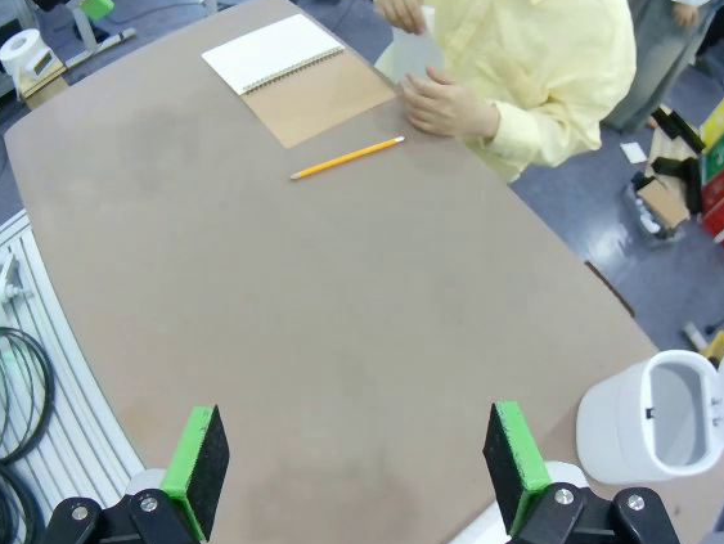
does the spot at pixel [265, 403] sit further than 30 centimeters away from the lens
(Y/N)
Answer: Y
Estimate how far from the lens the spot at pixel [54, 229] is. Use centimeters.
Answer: 55.6
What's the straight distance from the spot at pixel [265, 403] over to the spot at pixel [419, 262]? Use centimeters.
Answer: 25.4
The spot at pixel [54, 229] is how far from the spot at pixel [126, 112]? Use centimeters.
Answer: 22.7
